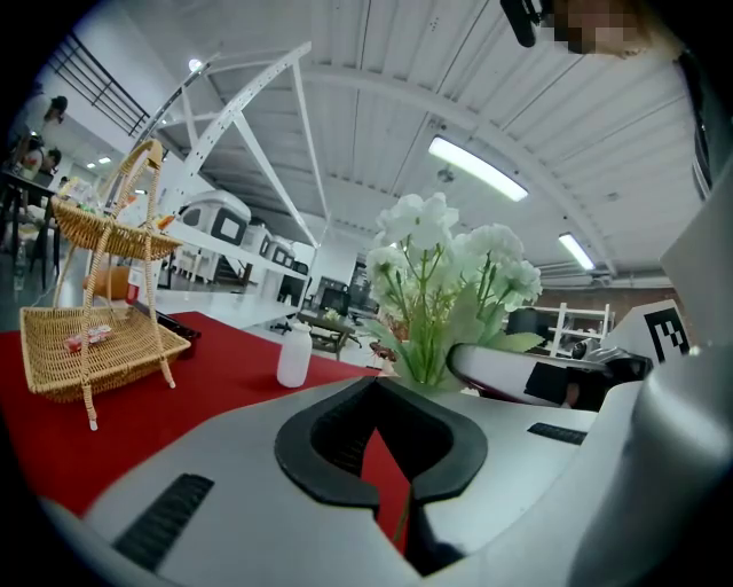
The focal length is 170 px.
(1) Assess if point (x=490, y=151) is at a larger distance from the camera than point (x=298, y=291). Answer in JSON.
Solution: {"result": false}
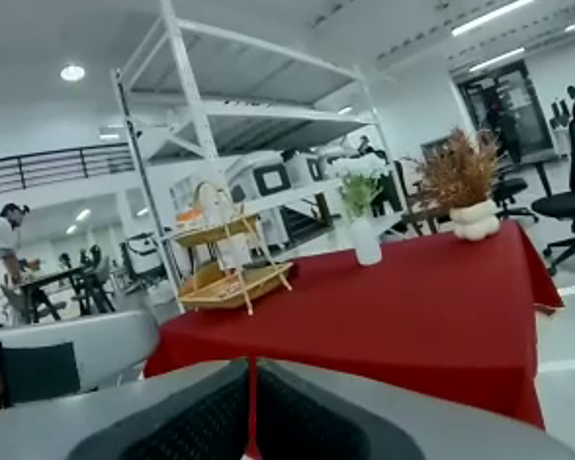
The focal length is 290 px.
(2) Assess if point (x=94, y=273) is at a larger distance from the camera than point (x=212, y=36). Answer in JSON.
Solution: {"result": true}
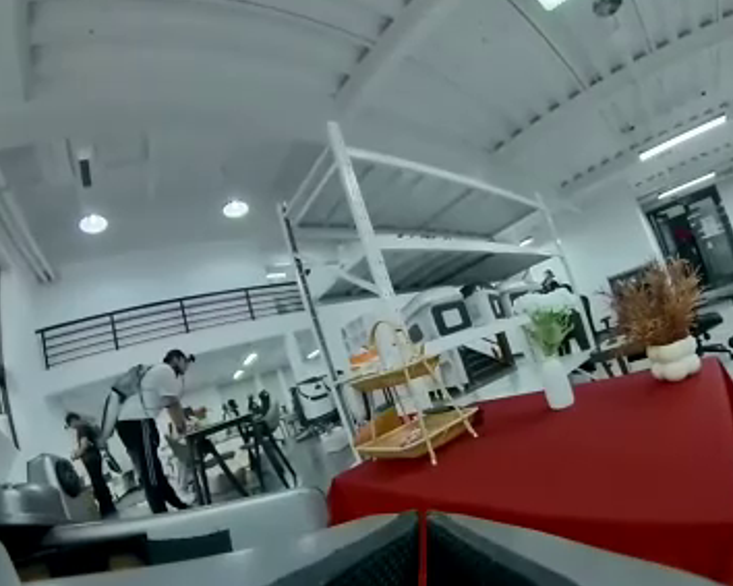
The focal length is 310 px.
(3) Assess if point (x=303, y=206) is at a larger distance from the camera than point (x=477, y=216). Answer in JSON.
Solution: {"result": false}
